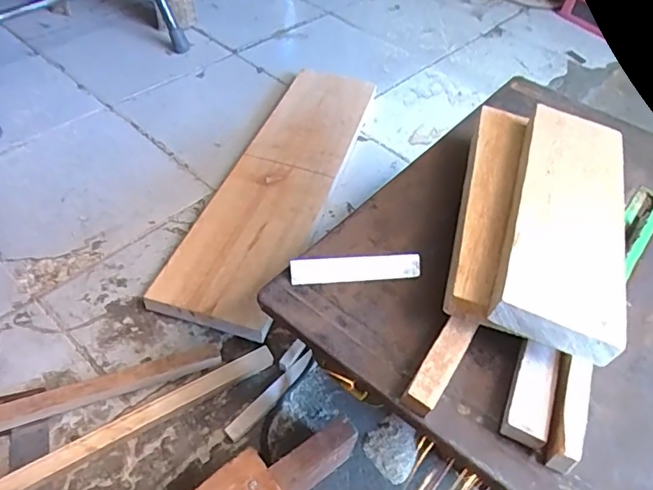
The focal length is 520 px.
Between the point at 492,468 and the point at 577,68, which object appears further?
the point at 577,68

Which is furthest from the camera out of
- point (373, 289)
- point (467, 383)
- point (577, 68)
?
point (577, 68)

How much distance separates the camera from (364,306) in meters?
0.427

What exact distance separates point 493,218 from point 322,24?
0.941 metres

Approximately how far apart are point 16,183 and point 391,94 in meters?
0.684

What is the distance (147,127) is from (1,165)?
26.6 cm

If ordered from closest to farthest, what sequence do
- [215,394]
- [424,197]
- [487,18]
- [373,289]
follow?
[373,289] → [424,197] → [215,394] → [487,18]

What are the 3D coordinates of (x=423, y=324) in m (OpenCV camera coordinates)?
(0.077, 0.063, 0.411)

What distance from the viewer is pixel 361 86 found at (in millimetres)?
1022

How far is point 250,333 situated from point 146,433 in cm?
16.3

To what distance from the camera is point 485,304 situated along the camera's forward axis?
38.3cm

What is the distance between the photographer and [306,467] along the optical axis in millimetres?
488

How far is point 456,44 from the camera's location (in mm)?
1208

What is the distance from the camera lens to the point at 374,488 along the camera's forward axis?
1.851 ft

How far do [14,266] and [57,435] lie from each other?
254 millimetres

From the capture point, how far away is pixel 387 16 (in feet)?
4.259

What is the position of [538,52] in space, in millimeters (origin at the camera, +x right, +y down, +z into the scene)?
(501, -455, 1223)

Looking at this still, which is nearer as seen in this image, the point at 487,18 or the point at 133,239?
the point at 133,239

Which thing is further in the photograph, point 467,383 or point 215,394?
point 215,394

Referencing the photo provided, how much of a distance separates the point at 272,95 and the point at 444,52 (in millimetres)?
447

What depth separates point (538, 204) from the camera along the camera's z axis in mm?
420

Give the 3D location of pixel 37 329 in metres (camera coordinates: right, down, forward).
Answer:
(-0.356, 0.104, 0.636)

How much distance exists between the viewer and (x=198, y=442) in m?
0.581
